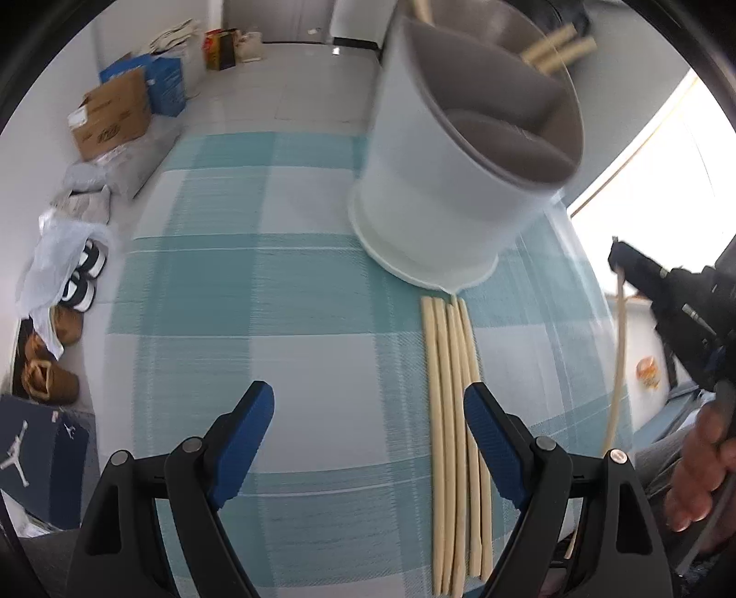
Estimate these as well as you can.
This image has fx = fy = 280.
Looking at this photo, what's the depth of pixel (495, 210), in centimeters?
11 cm.
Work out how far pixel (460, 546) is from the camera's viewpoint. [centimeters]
12 cm.
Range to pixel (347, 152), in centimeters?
23 cm.
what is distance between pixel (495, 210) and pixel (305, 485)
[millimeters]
162 mm.
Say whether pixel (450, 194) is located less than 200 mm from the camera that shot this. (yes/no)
Yes.
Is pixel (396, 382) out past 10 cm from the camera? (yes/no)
Yes.
